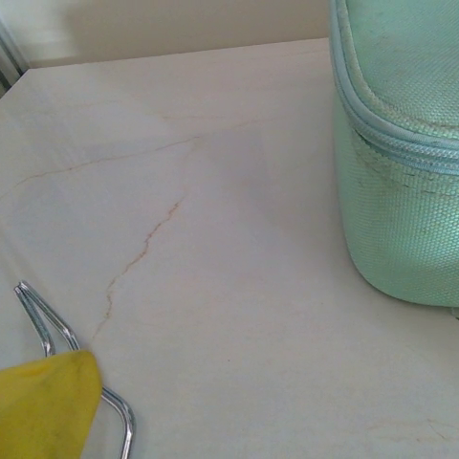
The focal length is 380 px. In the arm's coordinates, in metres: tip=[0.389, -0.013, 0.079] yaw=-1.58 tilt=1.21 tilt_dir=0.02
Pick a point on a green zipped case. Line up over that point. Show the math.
Green zipped case: pixel (452, 143)
Going straight down, the gripper lands at: (300, 441)
Offset right in the image ≈ 0.053 m
Offset up in the image ≈ 0.059 m
Image right, in the arm's axes = (cos(yaw), sin(yaw)) = (cos(-1.58), sin(-1.58)) = (-0.009, -1.000)
Image up, in the arm's axes = (-sin(yaw), cos(yaw)) = (1.000, -0.009)
Move = offset right · image right + offset up · image up = 0.053 · (-0.009, -1.000) + 0.059 · (1.000, -0.009) = (0.059, -0.054) m
New position = tip + move = (0.389, -0.013) + (0.059, -0.054) = (0.448, -0.067) m
Distance to move = √(0.059² + (-0.054)²) = 0.080 m
Already lined up (within 0.02 m)? 0.080 ≥ 0.02, so no
